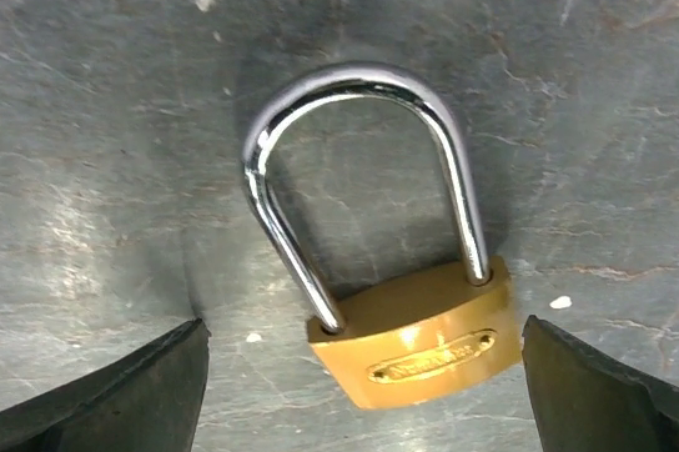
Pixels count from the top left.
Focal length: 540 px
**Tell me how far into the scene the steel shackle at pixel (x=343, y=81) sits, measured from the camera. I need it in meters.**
0.099

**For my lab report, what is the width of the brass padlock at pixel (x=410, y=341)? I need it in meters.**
0.047

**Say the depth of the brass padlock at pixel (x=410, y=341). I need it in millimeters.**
145

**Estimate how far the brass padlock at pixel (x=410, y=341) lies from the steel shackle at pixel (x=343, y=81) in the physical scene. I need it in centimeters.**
7.2

